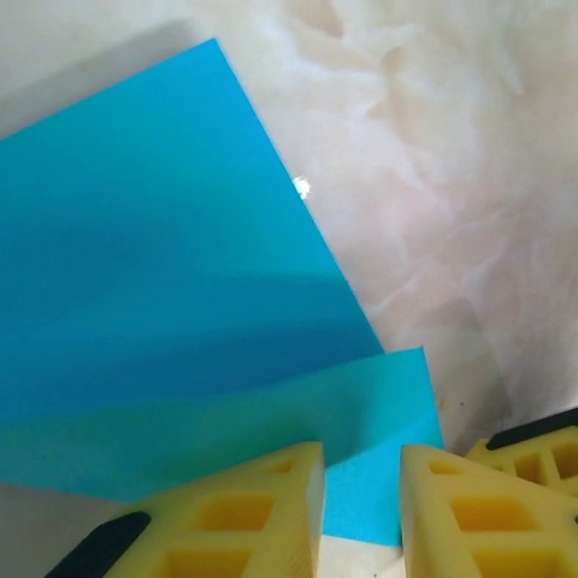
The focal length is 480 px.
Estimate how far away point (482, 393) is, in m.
0.154
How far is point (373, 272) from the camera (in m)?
0.117
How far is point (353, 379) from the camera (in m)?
0.101
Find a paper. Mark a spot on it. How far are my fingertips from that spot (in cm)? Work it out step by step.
Where the fingertips would meet: pixel (363, 465), depth ≈ 9.4 cm
Paper: pixel (159, 265), depth ≈ 8.2 cm
Ahead = object depth − fingertip depth = 8.2 − 9.4 = -1.2 cm
Right of the fingertips ≈ -3.6 cm
Down from the fingertips ≈ -3.9 cm
Straight-line distance = √(ahead² + right² + down²) = √((-1.2)² + (-3.6)² + (-3.9)²) = 5.4 cm
